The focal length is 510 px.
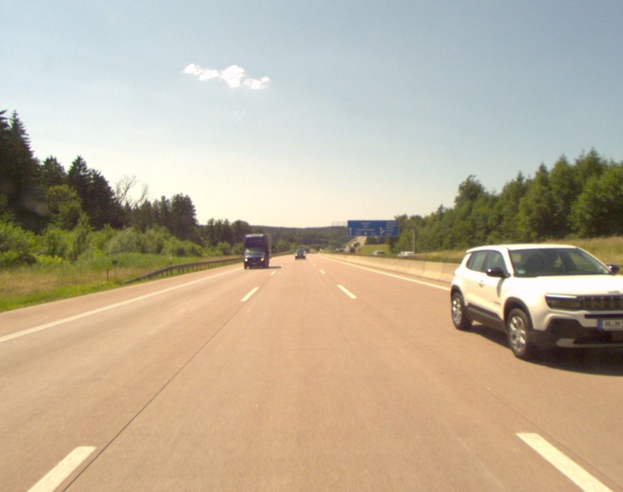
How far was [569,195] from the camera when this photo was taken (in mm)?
73490

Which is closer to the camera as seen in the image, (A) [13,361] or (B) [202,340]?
(A) [13,361]

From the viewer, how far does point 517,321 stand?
10464 mm

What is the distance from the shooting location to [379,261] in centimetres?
4168

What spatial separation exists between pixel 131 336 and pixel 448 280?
21.4 feet

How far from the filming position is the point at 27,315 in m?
14.4

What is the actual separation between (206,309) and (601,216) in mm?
59812

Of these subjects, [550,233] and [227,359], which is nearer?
[227,359]

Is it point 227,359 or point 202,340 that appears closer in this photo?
point 227,359

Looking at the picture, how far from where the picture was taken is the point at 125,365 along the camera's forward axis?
7.57 meters

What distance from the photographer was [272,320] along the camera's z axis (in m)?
12.1

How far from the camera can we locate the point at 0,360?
26.6 feet

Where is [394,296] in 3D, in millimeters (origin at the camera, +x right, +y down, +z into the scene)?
(2795, 1745, 17677)

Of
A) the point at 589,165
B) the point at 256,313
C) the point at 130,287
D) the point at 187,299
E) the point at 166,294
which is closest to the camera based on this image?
the point at 256,313

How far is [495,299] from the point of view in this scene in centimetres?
972

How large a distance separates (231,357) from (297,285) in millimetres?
15307

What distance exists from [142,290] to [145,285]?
3840 millimetres

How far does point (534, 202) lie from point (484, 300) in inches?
2852

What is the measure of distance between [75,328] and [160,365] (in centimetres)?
518

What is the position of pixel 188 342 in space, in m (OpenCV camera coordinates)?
(-2.33, 1.81, 9.33)

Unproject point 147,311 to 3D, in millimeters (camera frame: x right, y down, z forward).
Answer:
(-4779, 1909, 14491)

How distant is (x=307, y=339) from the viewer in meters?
9.35

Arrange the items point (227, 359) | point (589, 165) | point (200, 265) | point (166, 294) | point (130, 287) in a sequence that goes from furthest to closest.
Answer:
point (589, 165)
point (200, 265)
point (130, 287)
point (166, 294)
point (227, 359)
